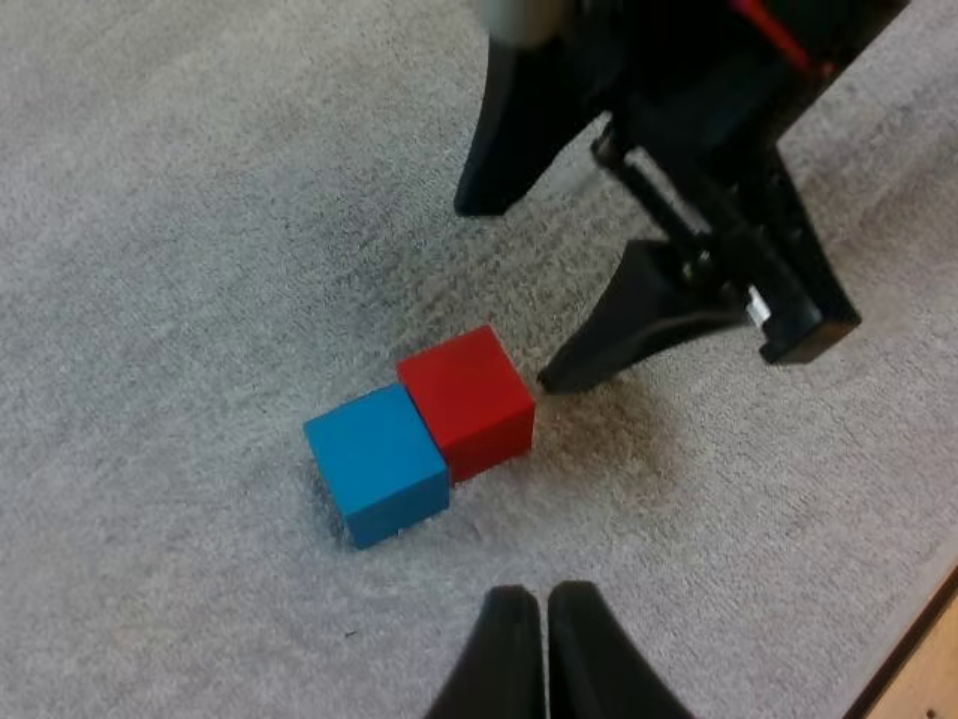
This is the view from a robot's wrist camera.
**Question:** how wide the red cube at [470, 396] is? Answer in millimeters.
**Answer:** Approximately 38 mm.

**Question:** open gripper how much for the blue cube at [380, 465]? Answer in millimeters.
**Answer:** Approximately 39 mm.

